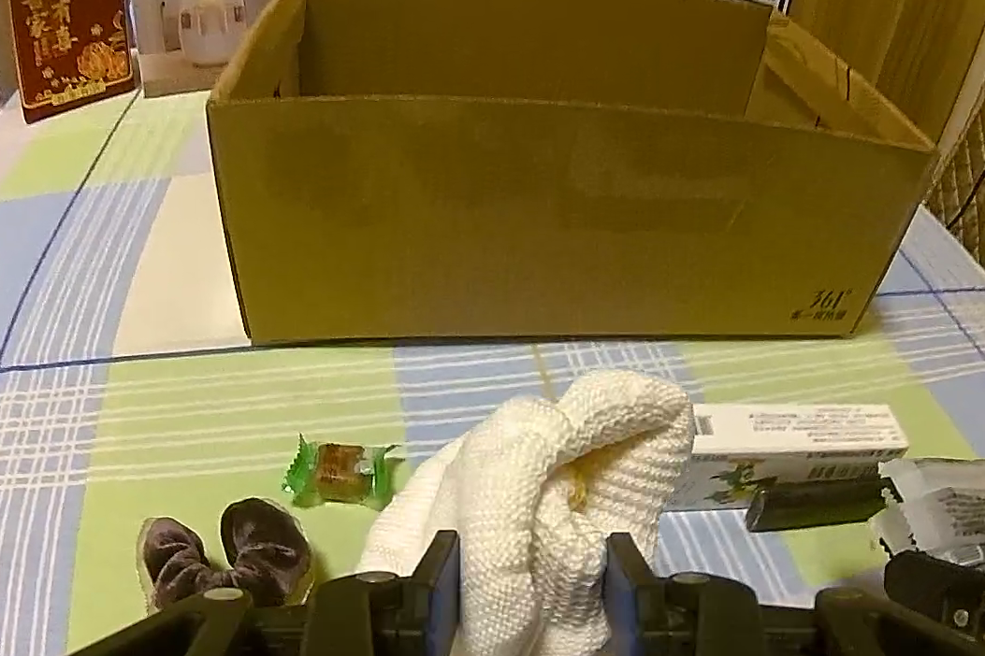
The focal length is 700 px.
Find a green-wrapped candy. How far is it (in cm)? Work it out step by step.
Location: (340, 473)
Opposite edges: (339, 503), (345, 444)
Size in pixels = sqrt((345 - 339)^2 + (503 - 444)^2) = 59 px
Actual size ≈ 2.4 cm
Distance = focal length * actual size / size in pixels = 700 * 2.4 / 59 = 28.5 cm
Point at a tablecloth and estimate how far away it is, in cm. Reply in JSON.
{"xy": [41, 421], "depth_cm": 27.0}
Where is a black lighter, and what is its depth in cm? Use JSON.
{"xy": [813, 506], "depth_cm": 27.7}
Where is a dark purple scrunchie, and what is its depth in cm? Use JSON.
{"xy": [265, 551], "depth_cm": 21.2}
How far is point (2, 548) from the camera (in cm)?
22.3
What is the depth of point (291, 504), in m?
0.267
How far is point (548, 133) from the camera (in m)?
0.261
